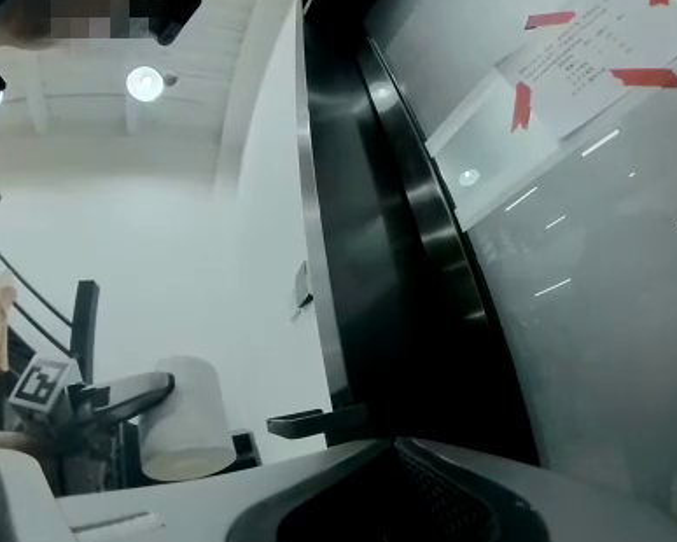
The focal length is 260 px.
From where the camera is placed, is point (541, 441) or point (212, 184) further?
point (212, 184)

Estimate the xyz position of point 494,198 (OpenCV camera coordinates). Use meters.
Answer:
(0.251, -0.129, 0.390)

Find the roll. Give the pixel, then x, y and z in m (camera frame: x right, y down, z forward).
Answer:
[189,418], at (-0.141, 0.128, 0.211)

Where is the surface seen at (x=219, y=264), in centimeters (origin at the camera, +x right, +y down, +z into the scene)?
(-165.5, -11.0, 367.8)

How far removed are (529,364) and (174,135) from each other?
19.703 ft

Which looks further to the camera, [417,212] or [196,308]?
[196,308]

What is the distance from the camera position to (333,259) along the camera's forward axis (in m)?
0.420

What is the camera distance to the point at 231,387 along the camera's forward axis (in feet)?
9.383

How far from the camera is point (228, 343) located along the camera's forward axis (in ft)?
10.389

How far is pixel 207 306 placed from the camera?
3355mm

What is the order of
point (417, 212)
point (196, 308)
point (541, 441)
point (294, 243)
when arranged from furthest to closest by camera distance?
point (196, 308) → point (294, 243) → point (417, 212) → point (541, 441)

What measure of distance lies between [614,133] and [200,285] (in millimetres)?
3924

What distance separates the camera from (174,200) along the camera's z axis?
155.02 inches

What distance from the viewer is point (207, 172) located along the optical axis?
437.6 centimetres

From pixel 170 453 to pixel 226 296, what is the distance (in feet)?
11.650

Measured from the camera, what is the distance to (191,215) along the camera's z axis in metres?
3.909

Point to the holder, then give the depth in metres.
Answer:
[317, 422], 0.257 metres

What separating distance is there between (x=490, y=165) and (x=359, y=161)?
11.02 inches

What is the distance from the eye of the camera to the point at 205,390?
0.245 m
